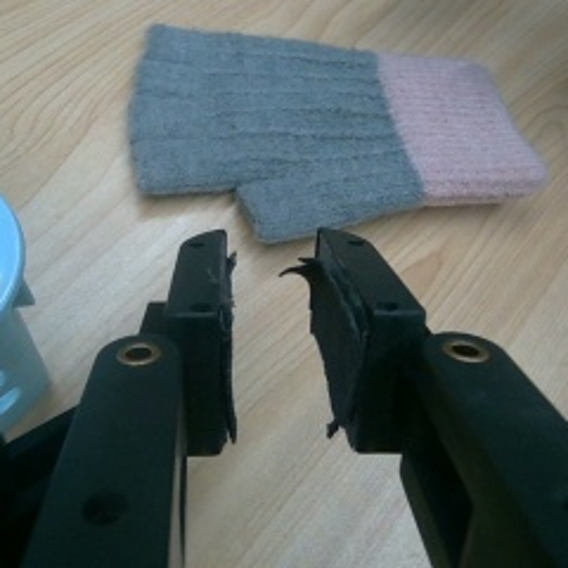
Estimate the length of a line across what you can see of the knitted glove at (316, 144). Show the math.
Physical size ≈ 16.7 cm
Edge pixels: (131, 124), (543, 169)
Size in the image = sqrt((543 - 131)^2 + (169 - 124)^2) = 414 px
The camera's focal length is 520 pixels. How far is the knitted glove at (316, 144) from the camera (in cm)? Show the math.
Distance from the camera = focal length * physical size / size in the image = 520 * 16.7 / 414 = 21.0 cm
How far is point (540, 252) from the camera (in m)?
0.202
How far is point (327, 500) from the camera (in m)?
0.149
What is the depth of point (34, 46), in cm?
22.1
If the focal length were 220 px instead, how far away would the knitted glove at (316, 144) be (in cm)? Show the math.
Distance from the camera = focal length * physical size / size in the image = 220 * 16.7 / 414 = 8.9 cm
